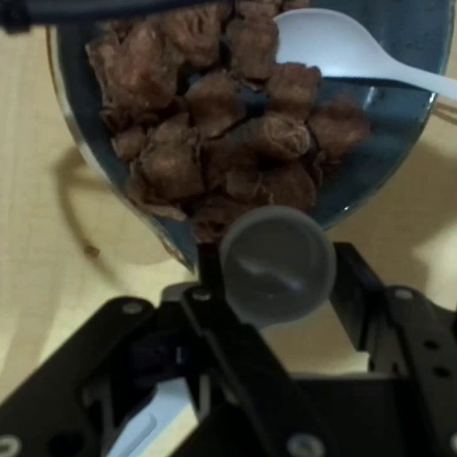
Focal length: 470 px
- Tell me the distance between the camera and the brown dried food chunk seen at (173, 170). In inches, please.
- roughly 7.8 inches
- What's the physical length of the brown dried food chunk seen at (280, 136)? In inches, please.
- roughly 1.1 inches
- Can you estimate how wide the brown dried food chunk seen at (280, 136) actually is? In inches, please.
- roughly 0.8 inches
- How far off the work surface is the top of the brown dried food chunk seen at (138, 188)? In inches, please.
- roughly 1.7 inches
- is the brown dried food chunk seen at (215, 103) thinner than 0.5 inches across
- no
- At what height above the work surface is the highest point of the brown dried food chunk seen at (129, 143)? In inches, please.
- roughly 1.1 inches
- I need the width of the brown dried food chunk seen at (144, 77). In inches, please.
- roughly 1.0 inches
